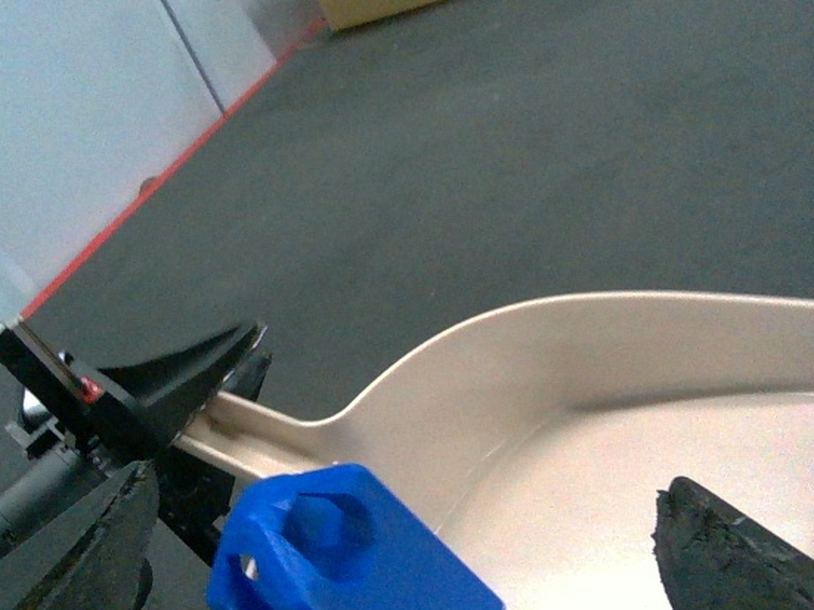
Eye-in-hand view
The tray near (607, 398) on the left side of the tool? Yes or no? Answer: No
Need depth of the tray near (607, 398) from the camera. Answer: Approx. 230 millimetres
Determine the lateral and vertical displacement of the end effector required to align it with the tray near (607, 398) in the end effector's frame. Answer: Right 89 millimetres / down 65 millimetres
